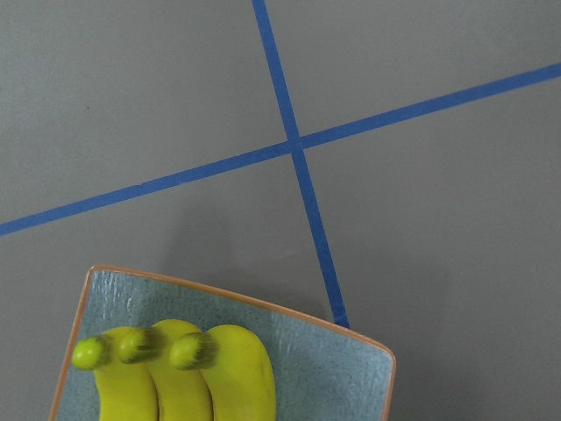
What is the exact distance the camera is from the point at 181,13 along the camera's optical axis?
34.9cm

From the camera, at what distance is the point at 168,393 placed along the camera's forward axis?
0.241 m

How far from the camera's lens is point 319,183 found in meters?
0.321

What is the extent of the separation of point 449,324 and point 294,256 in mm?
125

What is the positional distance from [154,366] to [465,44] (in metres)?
0.314

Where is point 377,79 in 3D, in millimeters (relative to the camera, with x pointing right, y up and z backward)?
(76, 105, -320)

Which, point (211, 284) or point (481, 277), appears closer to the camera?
point (481, 277)

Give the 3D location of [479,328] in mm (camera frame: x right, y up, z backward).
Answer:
(146, -85, -296)

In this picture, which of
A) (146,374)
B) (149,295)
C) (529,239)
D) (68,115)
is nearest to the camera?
(146,374)

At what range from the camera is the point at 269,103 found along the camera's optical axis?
0.332 m

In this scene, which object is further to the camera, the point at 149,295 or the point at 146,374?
the point at 149,295

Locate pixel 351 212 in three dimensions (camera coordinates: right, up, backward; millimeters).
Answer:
(55, 0, -316)

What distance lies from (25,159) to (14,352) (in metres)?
0.169

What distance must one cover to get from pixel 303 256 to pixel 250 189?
6.9 cm

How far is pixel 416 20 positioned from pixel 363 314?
0.232 meters

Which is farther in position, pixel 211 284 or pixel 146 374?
pixel 211 284

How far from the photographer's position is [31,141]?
36.2 centimetres

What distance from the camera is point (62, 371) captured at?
27.9 cm

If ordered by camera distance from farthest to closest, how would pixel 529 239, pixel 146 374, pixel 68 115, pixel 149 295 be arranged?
pixel 68 115 > pixel 529 239 > pixel 149 295 > pixel 146 374

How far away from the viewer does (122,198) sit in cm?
34.5

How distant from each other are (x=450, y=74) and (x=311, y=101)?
108 mm

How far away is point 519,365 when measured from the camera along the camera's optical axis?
11.44 inches

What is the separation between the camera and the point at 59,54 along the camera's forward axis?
364 mm
